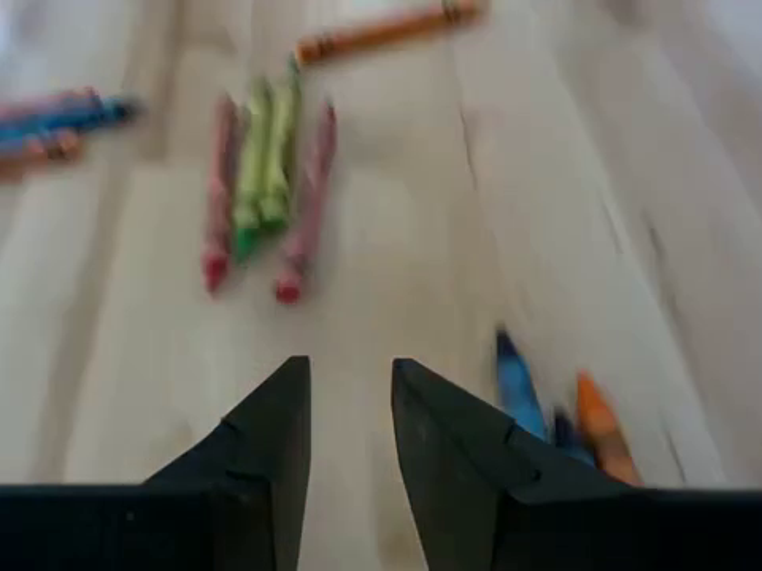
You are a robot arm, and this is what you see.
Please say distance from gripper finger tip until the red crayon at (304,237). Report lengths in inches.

approximately 2.9 in

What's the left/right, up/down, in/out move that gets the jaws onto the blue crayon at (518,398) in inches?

1.9 in to the right, 0.8 in down, 1.0 in forward

